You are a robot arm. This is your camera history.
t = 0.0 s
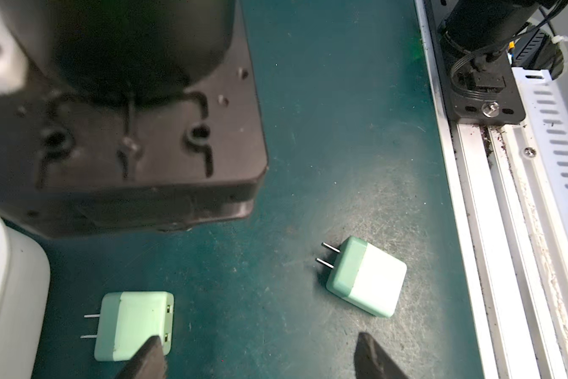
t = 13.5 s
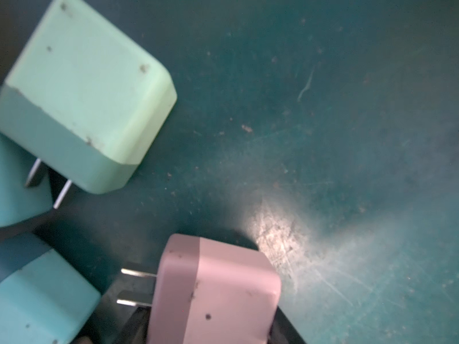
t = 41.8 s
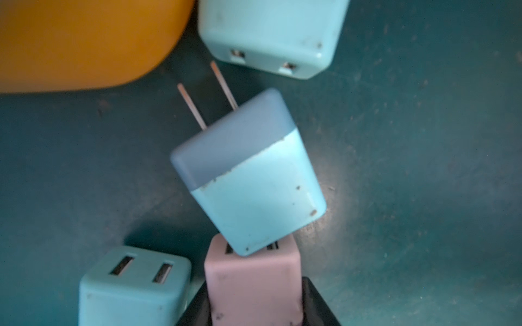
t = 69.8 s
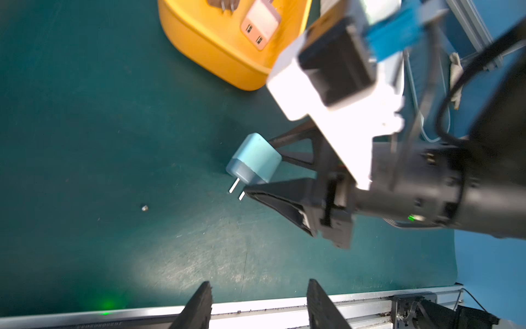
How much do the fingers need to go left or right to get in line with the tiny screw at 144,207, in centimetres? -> left by 12.2
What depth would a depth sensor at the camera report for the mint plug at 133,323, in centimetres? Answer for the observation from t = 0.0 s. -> 19.1
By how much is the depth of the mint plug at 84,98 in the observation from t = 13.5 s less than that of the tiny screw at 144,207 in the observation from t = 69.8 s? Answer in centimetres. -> 13.4
